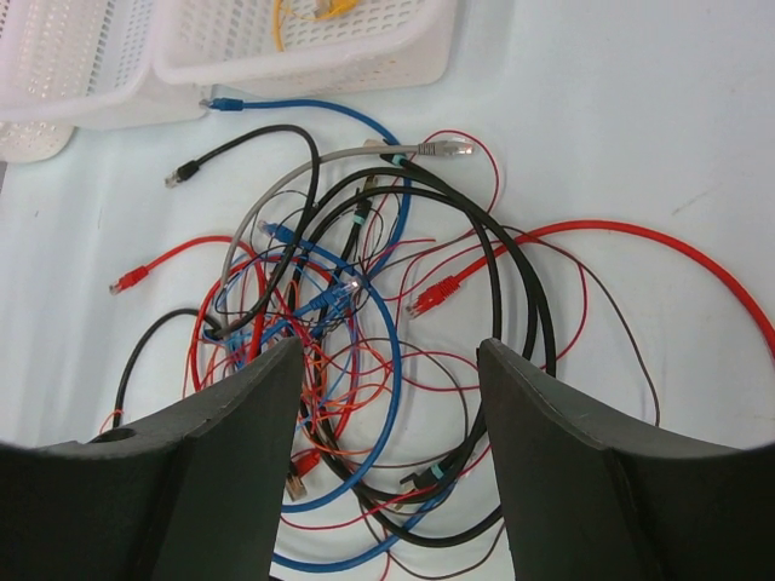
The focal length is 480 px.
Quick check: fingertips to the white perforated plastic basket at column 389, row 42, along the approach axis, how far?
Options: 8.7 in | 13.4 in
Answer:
8.7 in
